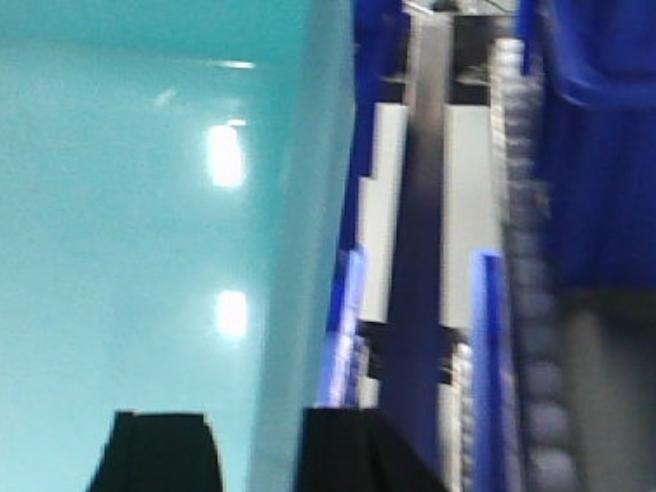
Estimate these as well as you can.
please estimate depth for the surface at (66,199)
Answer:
It's 225 mm away.
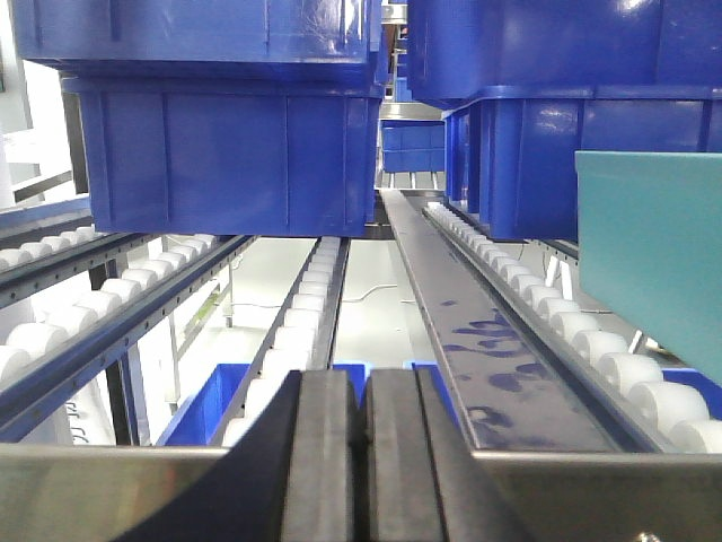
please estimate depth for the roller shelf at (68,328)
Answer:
It's 348 mm away.
